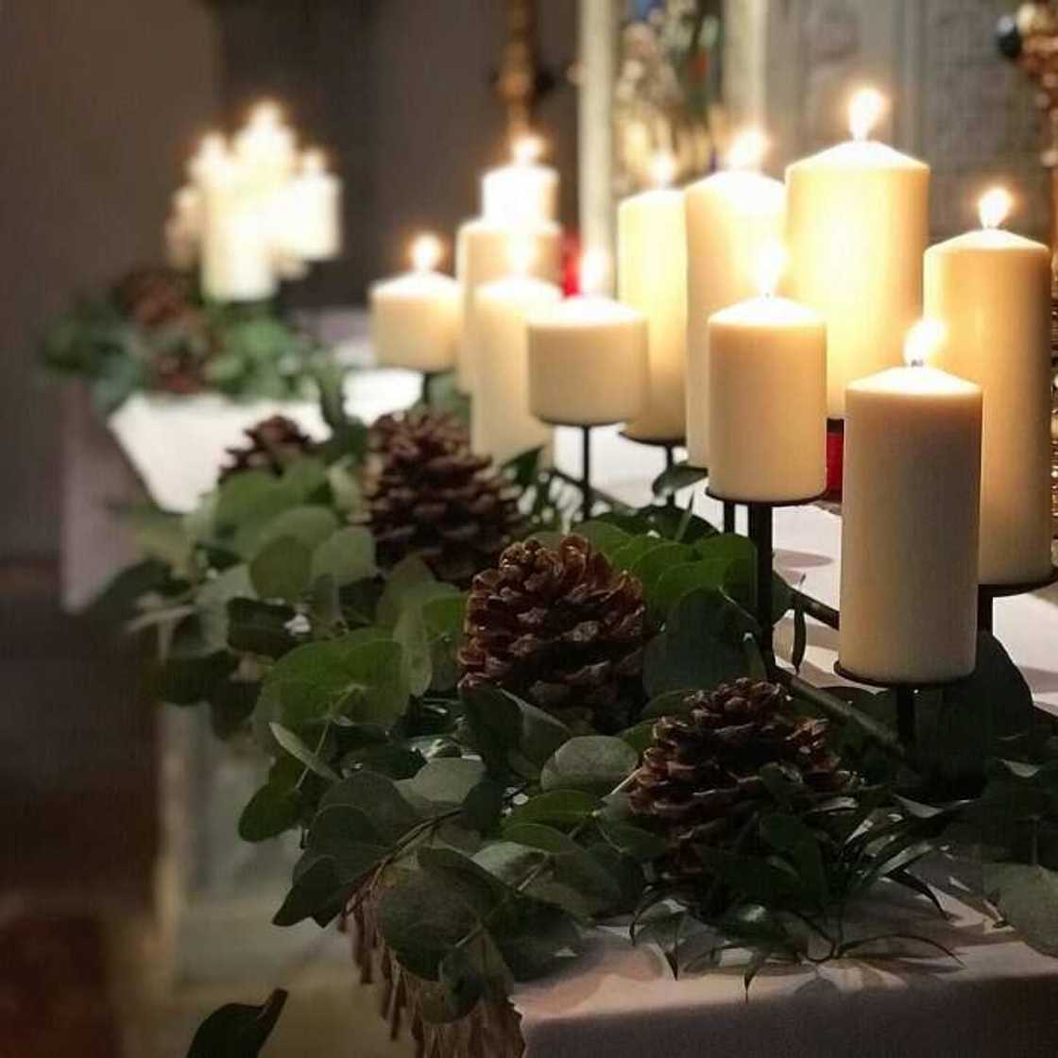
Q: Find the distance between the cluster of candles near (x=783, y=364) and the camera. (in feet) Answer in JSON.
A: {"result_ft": 5.9}
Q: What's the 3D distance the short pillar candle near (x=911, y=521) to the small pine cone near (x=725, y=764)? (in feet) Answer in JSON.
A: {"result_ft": 0.5}
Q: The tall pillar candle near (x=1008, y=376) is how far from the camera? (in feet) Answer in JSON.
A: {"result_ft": 5.8}
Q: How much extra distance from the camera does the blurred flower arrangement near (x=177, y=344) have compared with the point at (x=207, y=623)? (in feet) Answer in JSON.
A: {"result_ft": 6.0}
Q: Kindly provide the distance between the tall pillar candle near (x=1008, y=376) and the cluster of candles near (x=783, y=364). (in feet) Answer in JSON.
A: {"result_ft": 0.4}
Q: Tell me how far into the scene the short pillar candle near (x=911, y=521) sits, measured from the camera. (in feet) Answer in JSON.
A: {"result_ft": 5.5}
